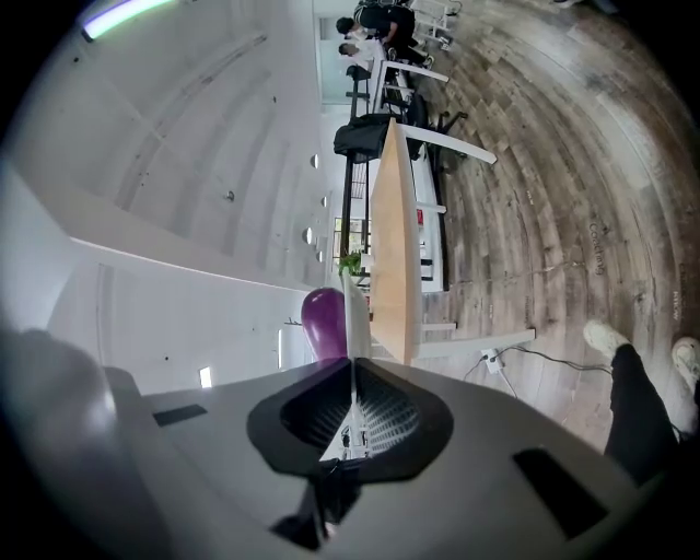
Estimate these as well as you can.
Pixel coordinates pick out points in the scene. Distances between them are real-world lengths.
Straight-line distance, pixel (211, 266) to pixel (469, 270): 2.04 meters.
Pixel (470, 197) and pixel (259, 314) sit about 5.32 meters from each other.
Ranking pixel (381, 131) and pixel (469, 270) by depth, the farther comes out as pixel (381, 131).
Of pixel (470, 197) and pixel (259, 314), nearest the camera position is pixel (470, 197).
Pixel (305, 359) sits deeper in the scene than pixel (205, 335), by 3.13 meters.
